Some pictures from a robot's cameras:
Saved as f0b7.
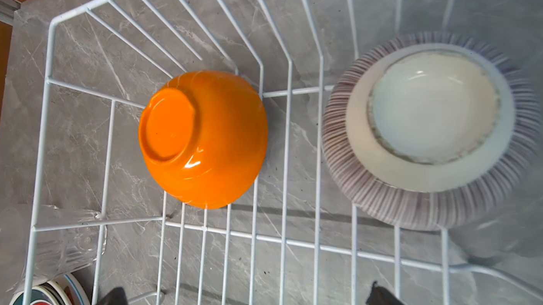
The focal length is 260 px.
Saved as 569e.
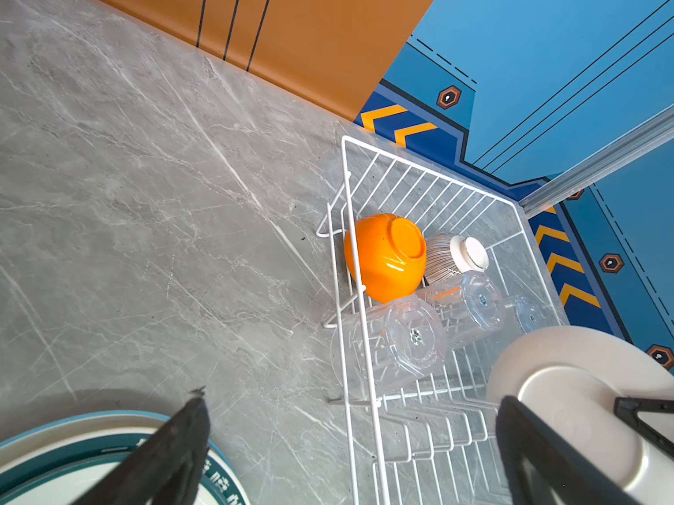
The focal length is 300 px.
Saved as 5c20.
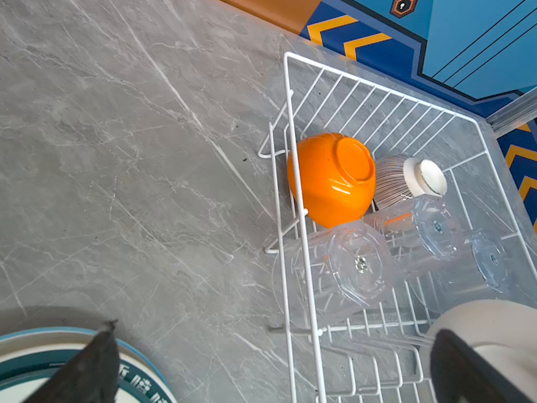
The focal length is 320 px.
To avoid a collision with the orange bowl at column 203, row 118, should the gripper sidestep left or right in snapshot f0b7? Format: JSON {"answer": "right"}
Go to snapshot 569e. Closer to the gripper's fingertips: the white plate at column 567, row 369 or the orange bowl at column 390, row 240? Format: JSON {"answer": "orange bowl"}
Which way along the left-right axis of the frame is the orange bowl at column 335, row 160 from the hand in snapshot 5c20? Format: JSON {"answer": "right"}
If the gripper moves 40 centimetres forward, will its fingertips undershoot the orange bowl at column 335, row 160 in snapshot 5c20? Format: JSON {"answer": false}
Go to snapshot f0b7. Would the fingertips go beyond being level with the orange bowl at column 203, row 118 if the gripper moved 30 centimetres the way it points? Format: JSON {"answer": true}
